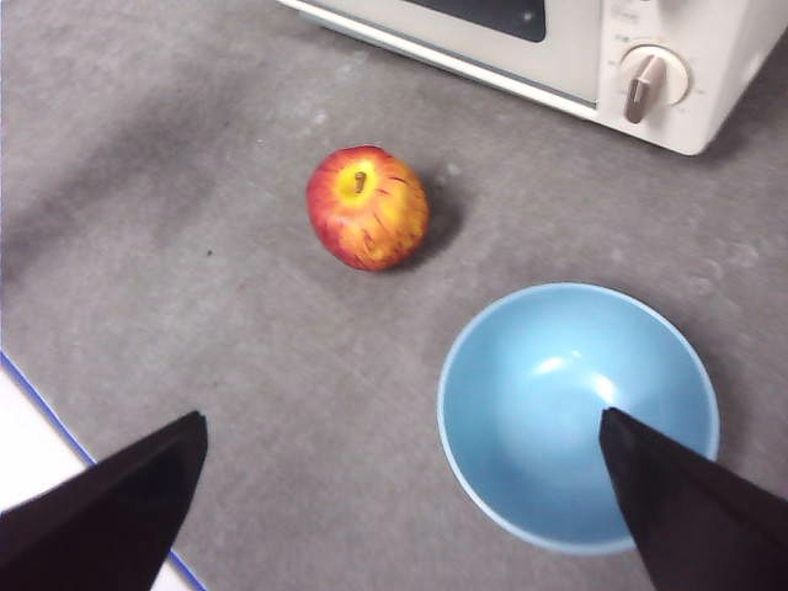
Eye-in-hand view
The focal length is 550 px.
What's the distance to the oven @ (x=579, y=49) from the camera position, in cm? 30.8 cm.
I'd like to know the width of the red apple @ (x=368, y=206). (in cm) 7.8 cm.
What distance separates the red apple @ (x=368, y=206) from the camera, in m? 0.319 m.
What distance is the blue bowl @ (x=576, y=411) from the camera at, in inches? 11.8 in.
